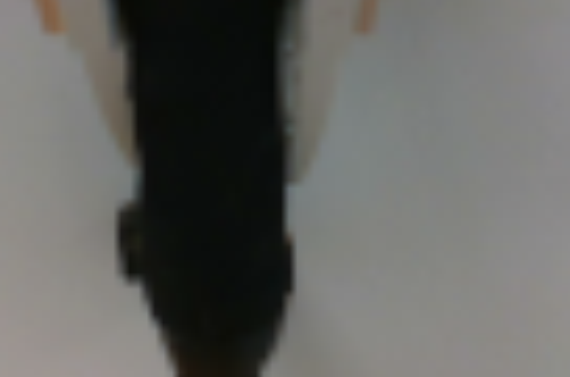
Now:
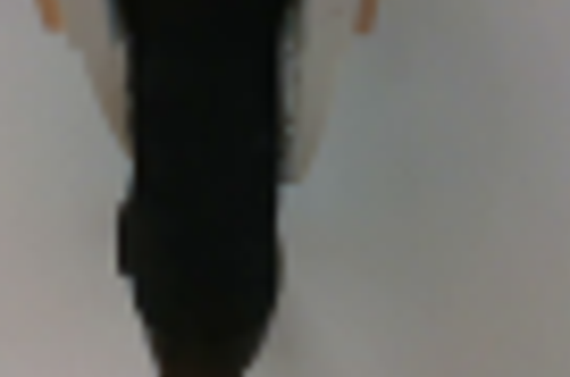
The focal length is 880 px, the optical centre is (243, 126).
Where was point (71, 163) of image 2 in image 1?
out of view
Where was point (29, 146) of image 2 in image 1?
out of view
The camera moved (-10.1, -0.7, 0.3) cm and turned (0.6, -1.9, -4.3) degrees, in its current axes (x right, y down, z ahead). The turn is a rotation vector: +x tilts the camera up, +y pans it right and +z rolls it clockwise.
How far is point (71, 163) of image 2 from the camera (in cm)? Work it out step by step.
Same point in image 1: out of view, so can't triangulate
Estimated depth: about 42.5 cm
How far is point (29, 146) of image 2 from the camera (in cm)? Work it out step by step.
Same point in image 1: out of view, so can't triangulate
Estimated depth: about 42.5 cm
